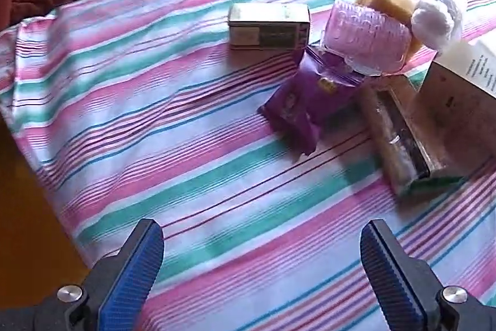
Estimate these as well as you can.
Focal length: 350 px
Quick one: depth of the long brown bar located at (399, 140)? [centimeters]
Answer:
Roughly 22.8cm
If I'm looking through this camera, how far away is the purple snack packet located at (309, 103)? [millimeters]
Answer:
Roughly 236mm
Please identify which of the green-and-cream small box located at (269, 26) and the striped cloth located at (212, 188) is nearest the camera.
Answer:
The striped cloth
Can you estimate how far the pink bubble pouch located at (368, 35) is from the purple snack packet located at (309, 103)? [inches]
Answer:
Roughly 2.7in
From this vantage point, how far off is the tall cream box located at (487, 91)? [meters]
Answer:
Roughly 0.212m
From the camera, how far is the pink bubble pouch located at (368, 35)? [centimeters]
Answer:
Roughly 24.1cm
